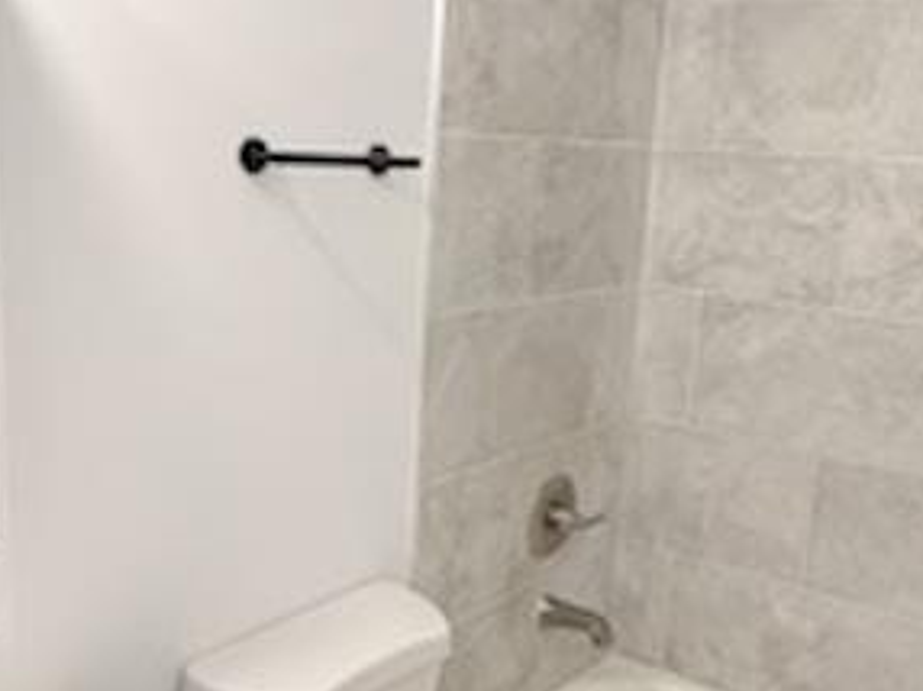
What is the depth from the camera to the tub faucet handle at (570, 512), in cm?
226.6
